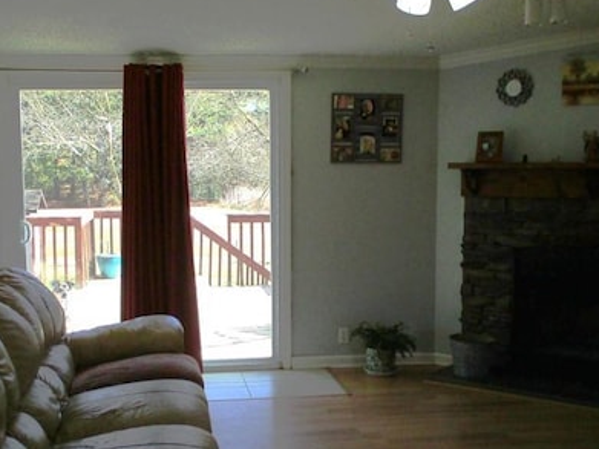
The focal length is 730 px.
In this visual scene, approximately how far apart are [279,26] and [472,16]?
42.3 inches

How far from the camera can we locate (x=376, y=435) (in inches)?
153

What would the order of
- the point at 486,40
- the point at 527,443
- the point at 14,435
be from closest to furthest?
the point at 14,435
the point at 527,443
the point at 486,40

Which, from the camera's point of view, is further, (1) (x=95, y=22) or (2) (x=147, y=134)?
(2) (x=147, y=134)

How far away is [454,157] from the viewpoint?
538 centimetres

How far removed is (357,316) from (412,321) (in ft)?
1.40

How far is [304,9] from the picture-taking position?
3.92m

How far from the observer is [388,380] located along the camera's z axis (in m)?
5.04

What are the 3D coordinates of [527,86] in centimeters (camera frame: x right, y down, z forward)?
(150, -90, 499)

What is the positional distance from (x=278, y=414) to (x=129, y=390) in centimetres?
145

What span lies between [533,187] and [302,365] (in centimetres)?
203

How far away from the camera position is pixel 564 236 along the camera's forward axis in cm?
485

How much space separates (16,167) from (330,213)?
224 cm

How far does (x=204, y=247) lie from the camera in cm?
536

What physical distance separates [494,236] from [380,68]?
1.44 m

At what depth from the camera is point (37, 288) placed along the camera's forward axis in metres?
3.30

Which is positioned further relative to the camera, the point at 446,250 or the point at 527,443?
the point at 446,250

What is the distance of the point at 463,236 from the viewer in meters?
5.28

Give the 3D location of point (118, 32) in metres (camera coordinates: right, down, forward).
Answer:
(-1.07, -1.13, 4.34)

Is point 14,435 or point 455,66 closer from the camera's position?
point 14,435

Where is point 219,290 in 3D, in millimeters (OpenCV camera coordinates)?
(-600, 497, 5458)

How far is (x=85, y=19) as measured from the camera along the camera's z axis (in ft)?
13.1

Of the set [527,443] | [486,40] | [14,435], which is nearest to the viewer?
[14,435]
